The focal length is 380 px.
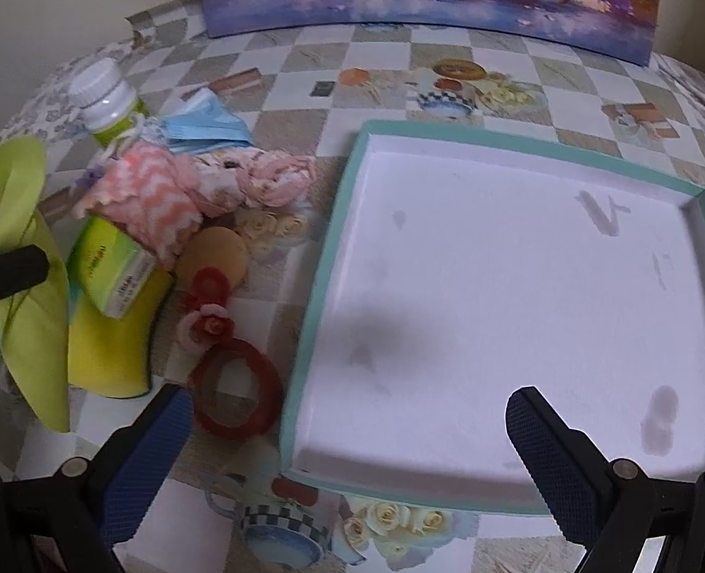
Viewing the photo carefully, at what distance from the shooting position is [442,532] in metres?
0.165

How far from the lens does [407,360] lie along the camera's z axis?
8.10 inches

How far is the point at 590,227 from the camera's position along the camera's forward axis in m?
0.229

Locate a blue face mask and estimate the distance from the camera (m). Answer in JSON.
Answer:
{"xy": [205, 130], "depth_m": 0.251}

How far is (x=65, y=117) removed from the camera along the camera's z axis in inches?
15.53

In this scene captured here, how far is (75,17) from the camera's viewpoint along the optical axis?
0.438 meters

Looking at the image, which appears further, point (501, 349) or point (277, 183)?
point (277, 183)

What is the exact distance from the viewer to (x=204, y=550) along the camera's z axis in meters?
0.168

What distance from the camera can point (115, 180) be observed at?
214 mm

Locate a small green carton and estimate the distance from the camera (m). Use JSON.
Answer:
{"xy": [107, 268], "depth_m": 0.192}

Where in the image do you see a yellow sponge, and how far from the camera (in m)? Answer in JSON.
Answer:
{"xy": [113, 342], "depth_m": 0.198}

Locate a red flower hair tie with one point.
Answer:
[232,384]

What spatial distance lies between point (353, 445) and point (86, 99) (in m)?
0.331

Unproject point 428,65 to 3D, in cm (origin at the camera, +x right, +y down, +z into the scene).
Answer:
(7.7, -21.9, 32.4)

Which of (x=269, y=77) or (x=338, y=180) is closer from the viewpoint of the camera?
(x=338, y=180)

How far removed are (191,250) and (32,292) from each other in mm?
122

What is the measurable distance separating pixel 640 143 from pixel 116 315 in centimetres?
44.9

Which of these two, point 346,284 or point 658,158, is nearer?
point 346,284

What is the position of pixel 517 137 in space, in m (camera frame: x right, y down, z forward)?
(0.118, -0.105, 0.235)

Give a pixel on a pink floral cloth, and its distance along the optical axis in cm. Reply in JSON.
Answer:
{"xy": [266, 176], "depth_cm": 24.9}

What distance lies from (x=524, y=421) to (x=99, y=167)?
0.331 metres

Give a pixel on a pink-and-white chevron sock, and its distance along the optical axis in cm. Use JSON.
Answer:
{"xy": [143, 200], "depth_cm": 19.7}

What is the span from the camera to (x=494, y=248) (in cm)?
22.9
